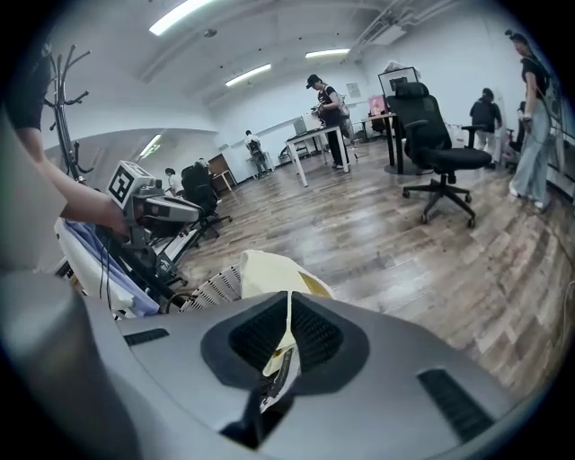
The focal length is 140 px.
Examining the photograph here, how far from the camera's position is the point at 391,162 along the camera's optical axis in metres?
1.633

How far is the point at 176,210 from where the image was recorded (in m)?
0.199

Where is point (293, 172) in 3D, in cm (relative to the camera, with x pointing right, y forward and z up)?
(10.3, 332.0, 144.9)

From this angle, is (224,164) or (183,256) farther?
(224,164)

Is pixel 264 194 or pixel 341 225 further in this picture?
pixel 264 194

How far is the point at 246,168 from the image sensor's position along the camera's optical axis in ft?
15.950

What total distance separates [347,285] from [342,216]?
63.9 centimetres

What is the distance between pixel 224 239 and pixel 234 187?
395.6 centimetres

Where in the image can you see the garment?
(270, 274)

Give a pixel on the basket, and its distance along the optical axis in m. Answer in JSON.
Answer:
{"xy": [216, 287], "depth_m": 0.413}

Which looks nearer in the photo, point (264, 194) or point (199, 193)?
point (199, 193)

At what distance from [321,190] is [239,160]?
428.0 cm

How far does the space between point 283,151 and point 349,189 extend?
149.61 inches

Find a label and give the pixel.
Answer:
(279, 358)

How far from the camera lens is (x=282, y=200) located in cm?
191.5

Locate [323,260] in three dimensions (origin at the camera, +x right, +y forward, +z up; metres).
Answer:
(0.219, 0.831, -0.206)

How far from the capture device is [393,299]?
489 millimetres

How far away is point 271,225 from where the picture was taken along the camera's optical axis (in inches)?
56.58

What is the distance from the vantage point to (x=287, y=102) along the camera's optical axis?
3.585 meters

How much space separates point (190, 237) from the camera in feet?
6.545
